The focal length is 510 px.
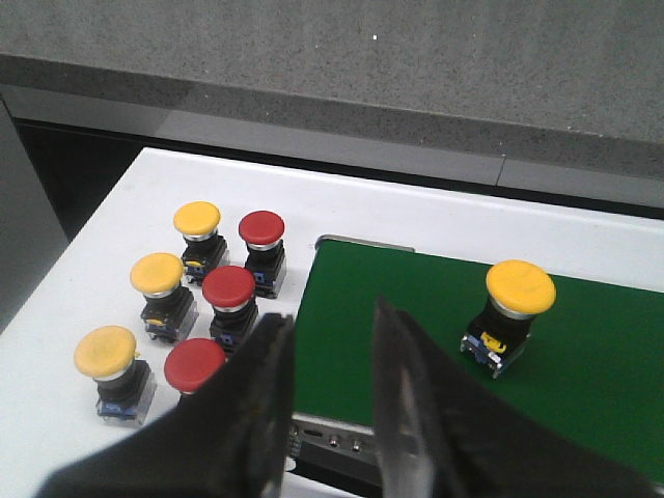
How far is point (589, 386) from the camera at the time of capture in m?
0.33

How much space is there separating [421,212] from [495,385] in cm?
24.7

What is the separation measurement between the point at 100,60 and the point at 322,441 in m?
0.47

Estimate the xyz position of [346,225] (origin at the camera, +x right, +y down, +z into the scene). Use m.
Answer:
(0.014, 0.000, 0.528)

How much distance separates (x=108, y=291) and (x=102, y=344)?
0.446ft

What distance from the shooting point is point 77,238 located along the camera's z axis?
50.2 cm

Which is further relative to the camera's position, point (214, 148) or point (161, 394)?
point (214, 148)

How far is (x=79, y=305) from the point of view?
445 millimetres

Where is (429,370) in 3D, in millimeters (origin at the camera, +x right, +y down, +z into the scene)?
(16, 24, 86)

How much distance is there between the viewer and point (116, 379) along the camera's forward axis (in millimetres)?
337

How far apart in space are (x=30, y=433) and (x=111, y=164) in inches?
14.91

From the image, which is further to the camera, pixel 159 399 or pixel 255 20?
pixel 255 20

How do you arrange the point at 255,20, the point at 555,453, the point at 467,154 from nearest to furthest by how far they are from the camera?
the point at 555,453 < the point at 467,154 < the point at 255,20

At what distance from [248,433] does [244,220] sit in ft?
1.17

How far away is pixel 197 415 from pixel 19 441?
0.37 meters

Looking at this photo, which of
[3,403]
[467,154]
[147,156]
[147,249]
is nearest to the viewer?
[3,403]

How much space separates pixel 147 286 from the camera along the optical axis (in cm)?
36.9

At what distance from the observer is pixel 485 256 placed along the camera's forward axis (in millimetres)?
502

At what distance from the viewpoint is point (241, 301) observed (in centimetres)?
36.5

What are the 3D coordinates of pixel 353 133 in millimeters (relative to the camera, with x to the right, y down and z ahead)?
(22, -100, 546)

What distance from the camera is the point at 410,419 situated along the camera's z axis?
8.6cm

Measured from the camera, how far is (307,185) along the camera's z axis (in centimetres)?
57.2
